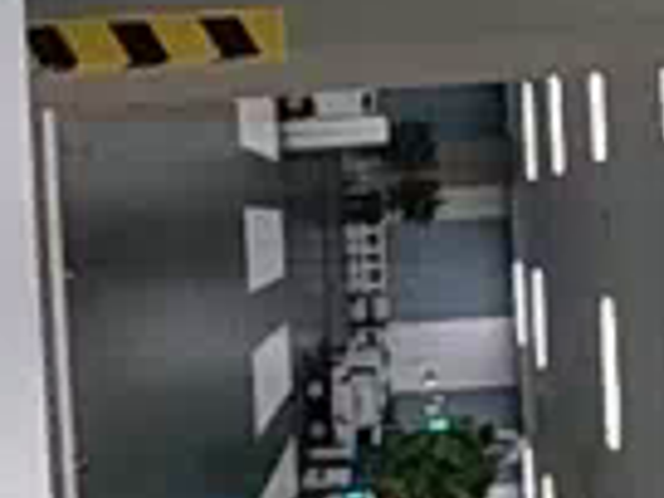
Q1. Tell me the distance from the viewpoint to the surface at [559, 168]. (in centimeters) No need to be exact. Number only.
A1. 910

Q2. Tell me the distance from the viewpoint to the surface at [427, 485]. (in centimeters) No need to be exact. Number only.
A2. 889

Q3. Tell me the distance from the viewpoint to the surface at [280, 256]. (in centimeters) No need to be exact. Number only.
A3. 822

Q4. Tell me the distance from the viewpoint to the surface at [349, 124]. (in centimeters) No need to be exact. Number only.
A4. 918

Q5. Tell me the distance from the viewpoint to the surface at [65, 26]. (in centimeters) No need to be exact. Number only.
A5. 217

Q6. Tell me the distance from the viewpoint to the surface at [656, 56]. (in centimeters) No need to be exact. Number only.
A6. 253

